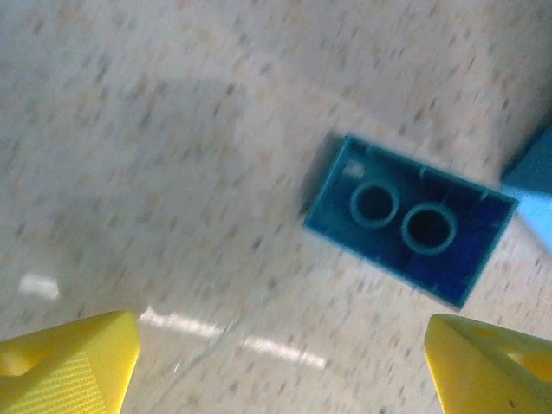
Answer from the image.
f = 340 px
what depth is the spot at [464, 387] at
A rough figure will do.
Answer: 3in
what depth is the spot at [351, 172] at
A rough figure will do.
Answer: 4in
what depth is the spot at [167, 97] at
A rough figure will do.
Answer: 4in
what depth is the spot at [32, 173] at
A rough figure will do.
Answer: 3in
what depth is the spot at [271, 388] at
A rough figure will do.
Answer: 5in
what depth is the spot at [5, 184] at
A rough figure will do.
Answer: 3in
